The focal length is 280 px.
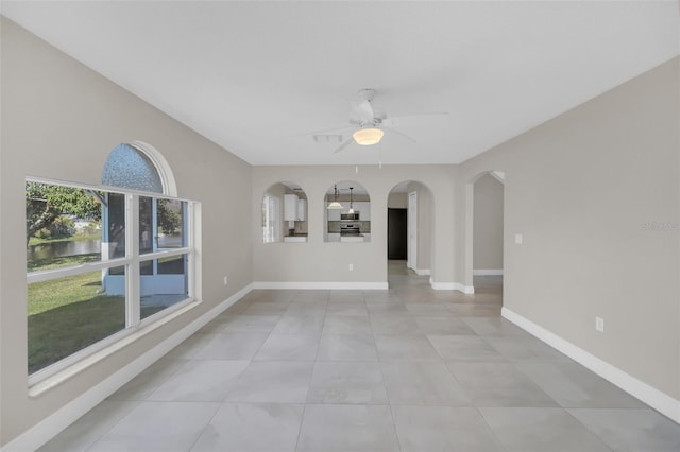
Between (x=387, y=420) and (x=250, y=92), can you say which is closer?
(x=387, y=420)

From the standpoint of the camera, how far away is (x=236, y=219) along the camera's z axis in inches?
189

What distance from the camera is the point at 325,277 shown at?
224 inches

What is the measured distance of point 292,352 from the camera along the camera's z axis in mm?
2963

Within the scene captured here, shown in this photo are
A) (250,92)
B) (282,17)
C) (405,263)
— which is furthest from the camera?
(405,263)

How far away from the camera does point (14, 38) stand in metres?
1.61

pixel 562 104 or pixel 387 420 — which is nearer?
pixel 387 420

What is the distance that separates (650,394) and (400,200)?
816 cm

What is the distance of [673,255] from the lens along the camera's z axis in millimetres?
1983

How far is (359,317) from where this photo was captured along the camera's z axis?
404 cm

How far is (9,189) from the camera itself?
156cm

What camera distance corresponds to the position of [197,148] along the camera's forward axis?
353 cm

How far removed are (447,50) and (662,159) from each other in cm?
176

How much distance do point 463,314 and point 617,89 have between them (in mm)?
3101

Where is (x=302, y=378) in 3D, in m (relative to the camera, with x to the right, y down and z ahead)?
(-0.33, 1.33, 2.48)

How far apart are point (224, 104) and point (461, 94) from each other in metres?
2.17

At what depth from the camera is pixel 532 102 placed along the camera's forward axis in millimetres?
2643

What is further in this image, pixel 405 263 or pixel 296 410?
pixel 405 263

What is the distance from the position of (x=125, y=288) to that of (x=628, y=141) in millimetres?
4442

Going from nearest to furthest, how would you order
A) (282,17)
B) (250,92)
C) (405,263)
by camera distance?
(282,17) → (250,92) → (405,263)

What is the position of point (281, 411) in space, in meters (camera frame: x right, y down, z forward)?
(-0.43, 1.34, 2.05)

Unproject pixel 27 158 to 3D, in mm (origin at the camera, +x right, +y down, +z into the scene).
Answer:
(-1825, -393, 1655)

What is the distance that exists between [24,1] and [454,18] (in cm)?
223
